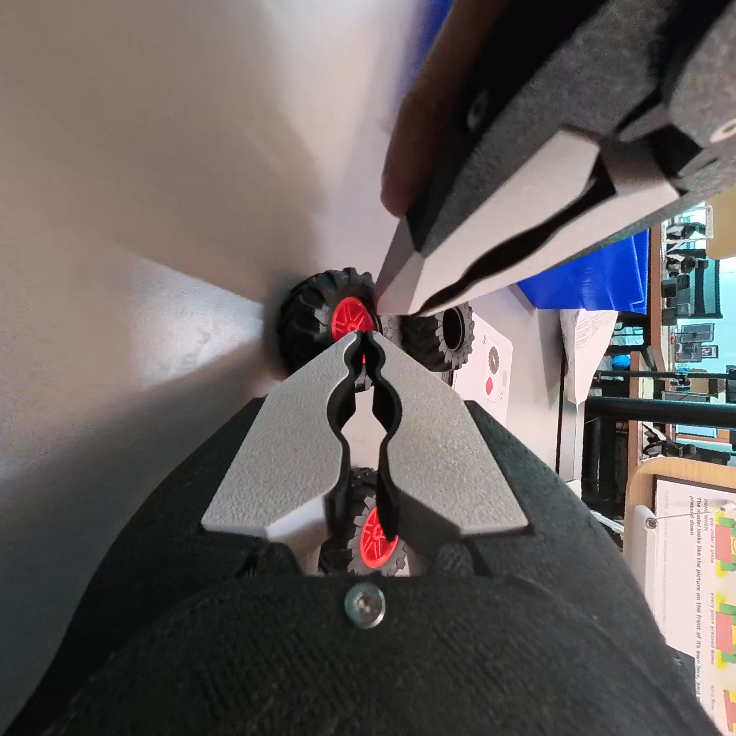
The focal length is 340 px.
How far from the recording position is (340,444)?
0.265 ft

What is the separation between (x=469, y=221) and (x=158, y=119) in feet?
0.364

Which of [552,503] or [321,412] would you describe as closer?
[552,503]

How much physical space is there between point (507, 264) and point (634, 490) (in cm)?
43.6

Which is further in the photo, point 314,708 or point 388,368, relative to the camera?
point 388,368

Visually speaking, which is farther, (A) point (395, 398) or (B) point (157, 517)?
(A) point (395, 398)

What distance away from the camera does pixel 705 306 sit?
196.5cm

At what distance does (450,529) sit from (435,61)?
10.1 cm

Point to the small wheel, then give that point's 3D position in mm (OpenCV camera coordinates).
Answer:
(331, 314), at (-15, -22, 140)

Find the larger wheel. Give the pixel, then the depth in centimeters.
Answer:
(371,540), 16.7 centimeters

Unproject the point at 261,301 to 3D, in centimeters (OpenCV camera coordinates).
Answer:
(-4.5, -2.8, 14.4)

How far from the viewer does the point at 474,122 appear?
0.063 metres

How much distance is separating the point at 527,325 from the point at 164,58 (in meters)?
0.382

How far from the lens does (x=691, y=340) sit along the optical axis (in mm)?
4431

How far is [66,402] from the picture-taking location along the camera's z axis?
98 millimetres

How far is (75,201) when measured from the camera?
3.88 inches

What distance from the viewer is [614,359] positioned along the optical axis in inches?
90.00

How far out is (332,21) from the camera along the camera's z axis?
0.563 feet

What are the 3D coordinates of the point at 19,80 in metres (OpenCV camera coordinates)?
(-0.093, -0.077, 0.090)
